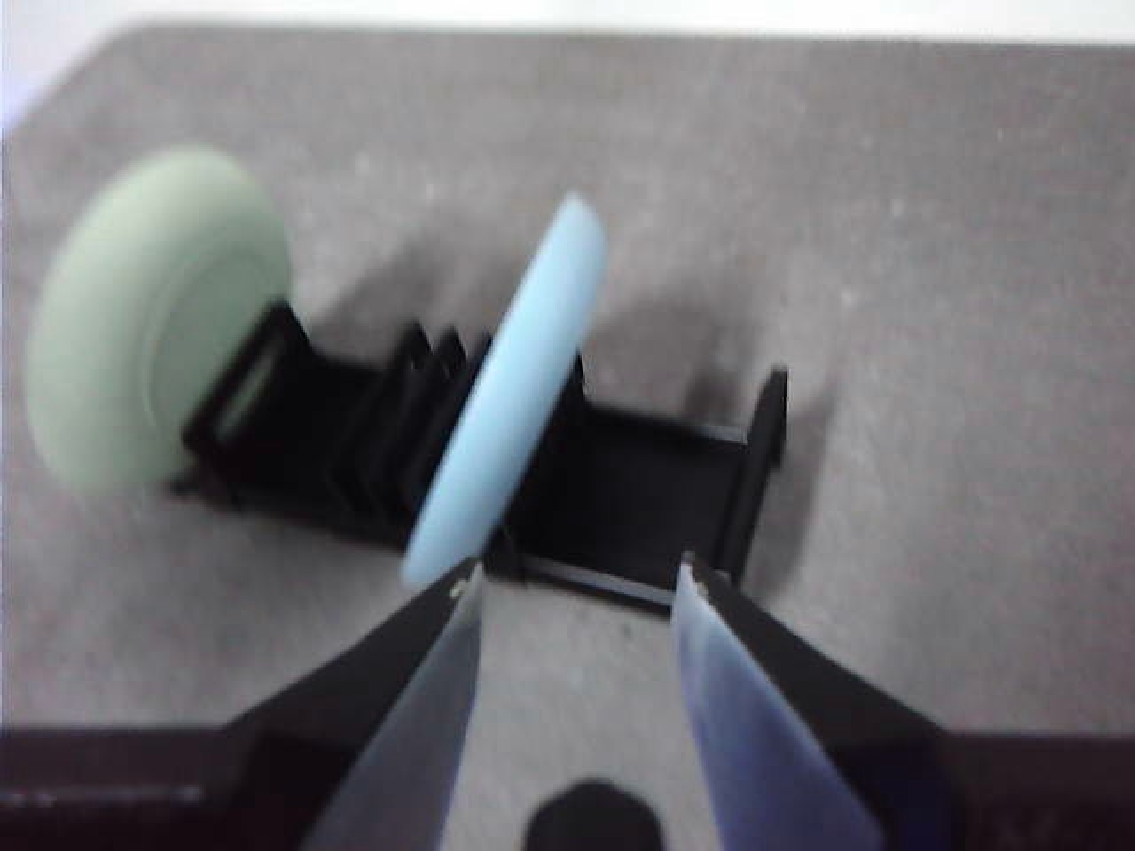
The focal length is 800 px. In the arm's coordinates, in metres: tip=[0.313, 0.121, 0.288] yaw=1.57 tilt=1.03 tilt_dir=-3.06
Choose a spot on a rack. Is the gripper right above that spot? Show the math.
Rack: at (619, 488)
Where the gripper would land: below the picture
Gap right in the picture ≈ -0.011 m
Gap up in the picture ≈ 0.184 m
Picture right, in the arm's axes = (cos(yaw), sin(yaw)) = (cos(1.57), sin(1.57)) = (0.001, 1.000)
Picture up, in the arm's axes = (-sin(yaw), cos(yaw)) = (-1.000, 0.001)
Move = gap right × picture right + gap up × picture up = -0.011 × (0.001, 1.000) + 0.184 × (-1.000, 0.001) = (-0.184, -0.011) m
New position = tip + move = (0.313, 0.121) + (-0.184, -0.011) = (0.129, 0.110) m
Length of the move = √((-0.184)² + (-0.011)²) = 0.184 m
Lined up (within 0.02 m)? 0.184 ≥ 0.02, so no
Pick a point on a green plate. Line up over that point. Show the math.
Green plate: at (153, 337)
Where the gripper would land: below the picture
Gap right in the picture ≈ -0.225 m
Gap up in the picture ≈ 0.207 m
Picture right, in the arm's axes = (cos(yaw), sin(yaw)) = (cos(1.57), sin(1.57)) = (0.001, 1.000)
Picture up, in the arm's axes = (-sin(yaw), cos(yaw)) = (-1.000, 0.001)
Move = gap right × picture right + gap up × picture up = -0.225 × (0.001, 1.000) + 0.207 × (-1.000, 0.001) = (-0.207, -0.225) m
New position = tip + move = (0.313, 0.121) + (-0.207, -0.225) = (0.106, -0.104) m
Length of the move = √((-0.207)² + (-0.225)²) = 0.306 m
Lined up before the move (within 0.02 m)? 0.306 ≥ 0.02, so no
